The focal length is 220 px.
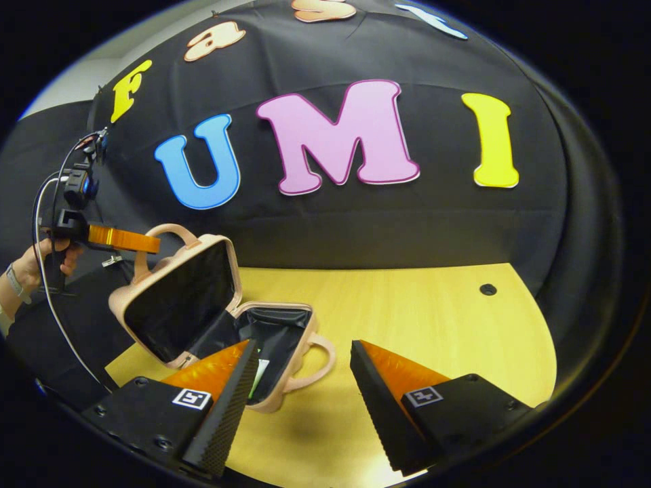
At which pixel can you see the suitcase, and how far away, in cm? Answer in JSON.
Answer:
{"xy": [215, 318], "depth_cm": 45.0}

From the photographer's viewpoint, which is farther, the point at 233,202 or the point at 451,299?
the point at 233,202

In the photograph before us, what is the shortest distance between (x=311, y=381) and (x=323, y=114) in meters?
0.656

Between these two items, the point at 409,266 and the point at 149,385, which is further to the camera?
the point at 409,266

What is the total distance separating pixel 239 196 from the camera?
23.42 inches

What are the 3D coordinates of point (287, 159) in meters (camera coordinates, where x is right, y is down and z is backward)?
(-0.090, -0.245, -0.505)

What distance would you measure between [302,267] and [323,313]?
0.823ft

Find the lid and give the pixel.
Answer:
(179, 299)

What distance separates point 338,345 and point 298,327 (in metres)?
0.110

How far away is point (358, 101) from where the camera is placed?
1.286 ft

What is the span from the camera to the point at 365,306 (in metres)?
0.570

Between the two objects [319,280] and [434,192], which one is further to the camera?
[319,280]

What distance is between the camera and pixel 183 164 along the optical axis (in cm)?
52.8

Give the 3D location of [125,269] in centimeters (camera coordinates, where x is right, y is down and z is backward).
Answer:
(-67.1, 9.4, -48.9)

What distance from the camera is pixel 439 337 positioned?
0.410 metres

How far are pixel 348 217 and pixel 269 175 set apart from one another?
0.825 feet

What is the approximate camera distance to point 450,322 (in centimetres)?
44.0

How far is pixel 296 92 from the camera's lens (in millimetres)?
396

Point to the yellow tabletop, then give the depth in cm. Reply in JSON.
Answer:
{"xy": [439, 318], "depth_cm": 46.3}

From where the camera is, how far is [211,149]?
1.641 feet
